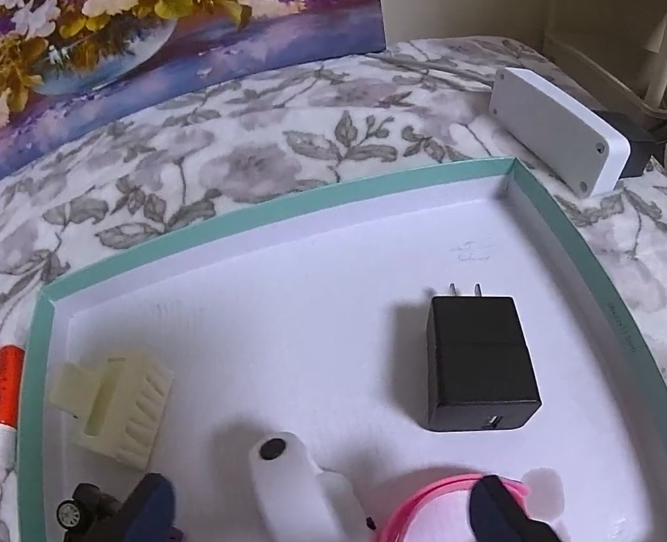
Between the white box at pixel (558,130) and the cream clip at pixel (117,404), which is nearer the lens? cream clip
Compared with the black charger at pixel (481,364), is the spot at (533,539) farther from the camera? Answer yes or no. no
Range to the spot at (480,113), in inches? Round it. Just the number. 12
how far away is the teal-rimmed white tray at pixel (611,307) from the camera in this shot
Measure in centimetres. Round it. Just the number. 17
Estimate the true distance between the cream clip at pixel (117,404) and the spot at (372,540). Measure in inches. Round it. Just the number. 5
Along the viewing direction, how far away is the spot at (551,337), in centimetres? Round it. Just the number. 18
